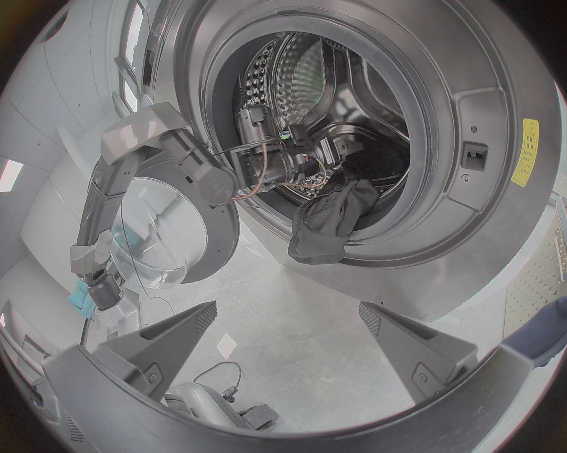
How far away does point (376, 126) sit from the point where this was shot? Use a full sentence.
In camera coordinates, point (376, 126) has a depth of 29.6 centimetres.

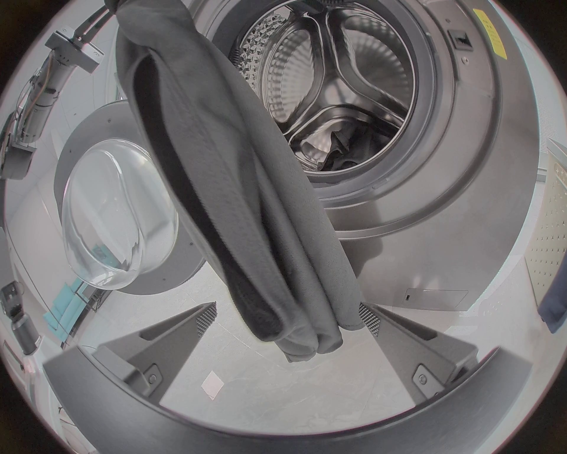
How far away does point (270, 107) sit from the point where this was shot? Use a full sentence.
In camera coordinates, point (270, 107) has a depth of 42.7 centimetres.

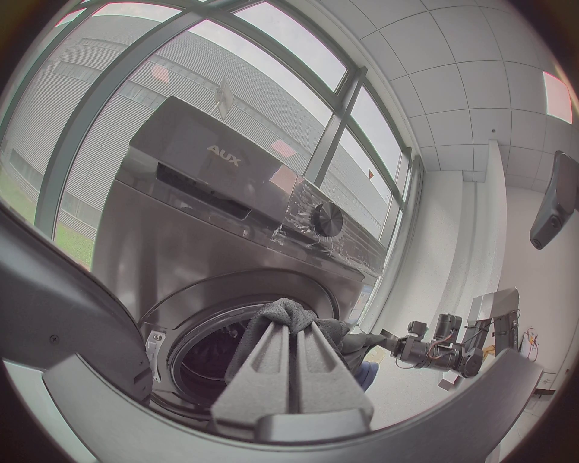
How far away does point (308, 87) sit from the point where this was shot? Use a full sentence.
In camera coordinates, point (308, 87) has a depth of 104.4 centimetres.

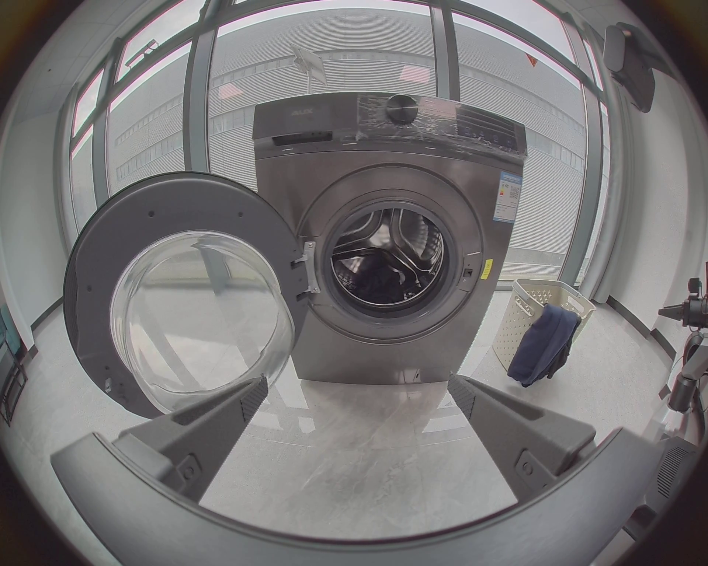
How far away does point (415, 310) sit from the point where this was shot? Use a full sentence.
In camera coordinates, point (415, 310) has a depth of 49.6 centimetres.

